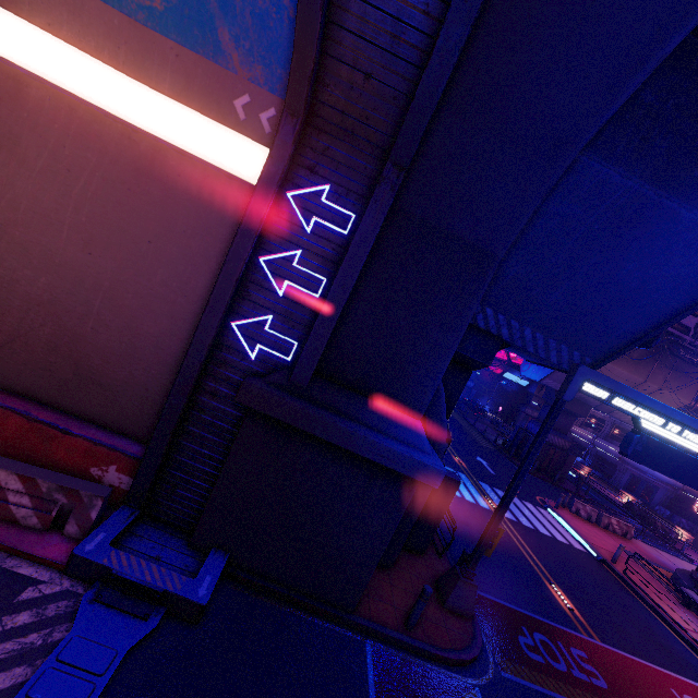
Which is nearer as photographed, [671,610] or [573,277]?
[573,277]

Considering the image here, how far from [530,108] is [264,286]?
5620 mm

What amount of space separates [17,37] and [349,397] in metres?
9.68

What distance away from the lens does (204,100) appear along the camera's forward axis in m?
6.82

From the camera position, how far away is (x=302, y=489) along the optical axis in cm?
733

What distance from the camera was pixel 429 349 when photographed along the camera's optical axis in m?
7.46

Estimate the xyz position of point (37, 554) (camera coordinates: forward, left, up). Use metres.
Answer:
(6.04, 5.38, -3.56)

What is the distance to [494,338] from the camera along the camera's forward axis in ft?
35.3

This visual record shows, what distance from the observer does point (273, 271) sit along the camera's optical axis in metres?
7.16

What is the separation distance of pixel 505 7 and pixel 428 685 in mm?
11872

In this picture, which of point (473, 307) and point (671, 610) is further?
point (671, 610)

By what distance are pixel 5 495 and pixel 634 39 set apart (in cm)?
1228

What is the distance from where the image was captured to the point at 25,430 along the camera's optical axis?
24.0 ft

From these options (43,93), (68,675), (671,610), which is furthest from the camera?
(671,610)

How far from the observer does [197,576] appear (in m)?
6.64

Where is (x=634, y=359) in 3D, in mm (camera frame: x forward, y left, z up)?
(25078, -20494, -745)

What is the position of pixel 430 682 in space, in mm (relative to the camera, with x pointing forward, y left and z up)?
(7199, -1676, -6873)

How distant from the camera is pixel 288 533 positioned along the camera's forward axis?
7445 millimetres

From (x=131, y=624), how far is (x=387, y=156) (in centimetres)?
928

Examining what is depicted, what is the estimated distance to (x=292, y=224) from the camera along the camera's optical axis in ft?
23.2

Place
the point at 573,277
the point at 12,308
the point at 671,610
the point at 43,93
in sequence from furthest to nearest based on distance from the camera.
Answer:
1. the point at 671,610
2. the point at 573,277
3. the point at 12,308
4. the point at 43,93

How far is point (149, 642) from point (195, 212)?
25.9ft

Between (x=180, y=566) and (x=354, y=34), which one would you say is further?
(x=180, y=566)
